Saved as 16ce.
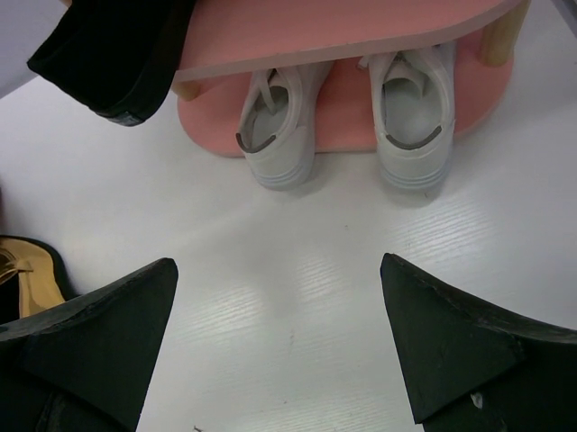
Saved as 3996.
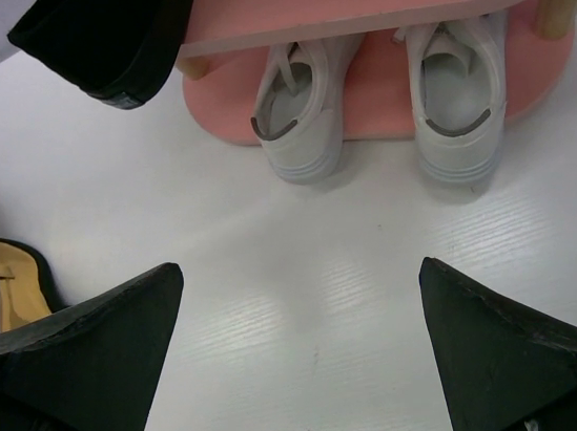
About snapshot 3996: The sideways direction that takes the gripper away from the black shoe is right.
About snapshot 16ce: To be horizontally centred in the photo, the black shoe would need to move right.
